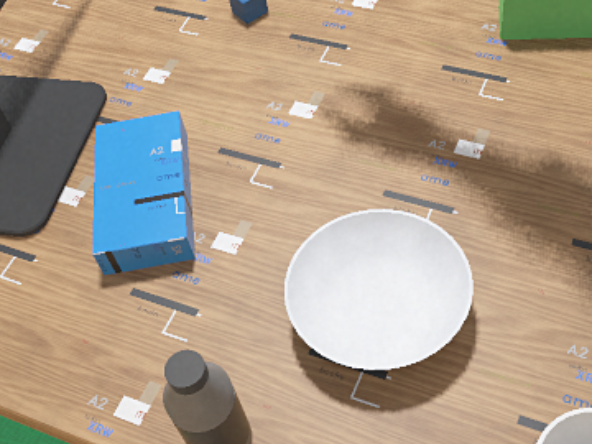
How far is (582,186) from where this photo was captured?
2.698ft

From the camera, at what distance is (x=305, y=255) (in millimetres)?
775

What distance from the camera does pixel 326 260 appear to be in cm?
78.8

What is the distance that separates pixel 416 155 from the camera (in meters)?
0.874

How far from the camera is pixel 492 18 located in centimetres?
98.2

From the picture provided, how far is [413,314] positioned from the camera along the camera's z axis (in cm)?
75.8

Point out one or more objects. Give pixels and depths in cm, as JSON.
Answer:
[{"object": "bottle", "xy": [206, 410], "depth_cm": 62.2}, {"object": "box", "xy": [142, 194], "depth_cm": 84.1}]

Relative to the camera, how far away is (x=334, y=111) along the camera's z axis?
92.6 cm
